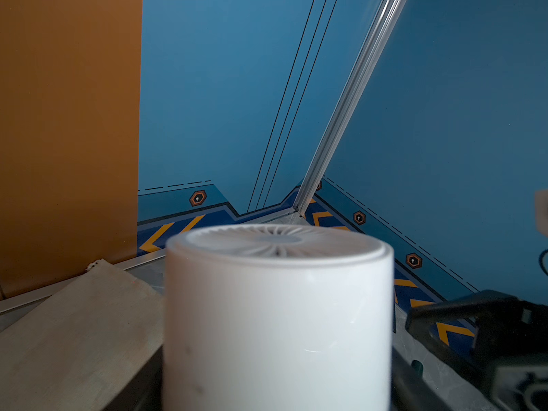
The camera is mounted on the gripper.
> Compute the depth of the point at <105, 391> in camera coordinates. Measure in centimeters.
6.3 centimeters
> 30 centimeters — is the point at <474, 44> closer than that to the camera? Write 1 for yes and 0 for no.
0
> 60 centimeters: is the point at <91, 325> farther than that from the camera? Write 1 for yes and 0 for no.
0
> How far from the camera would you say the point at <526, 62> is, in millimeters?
468 millimeters
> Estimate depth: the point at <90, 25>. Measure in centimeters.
28.2 centimeters
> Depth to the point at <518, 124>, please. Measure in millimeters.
493 millimeters
